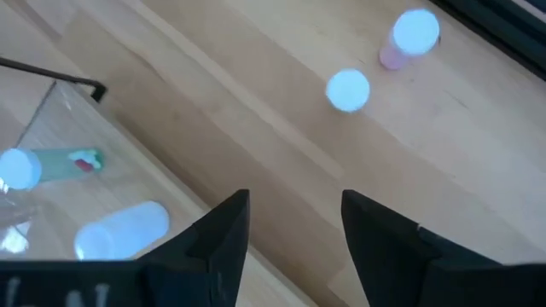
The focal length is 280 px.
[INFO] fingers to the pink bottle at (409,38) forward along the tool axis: 8.8 centimetres
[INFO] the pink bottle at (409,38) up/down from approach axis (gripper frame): up: 6.1 centimetres
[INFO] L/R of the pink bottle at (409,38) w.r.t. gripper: right
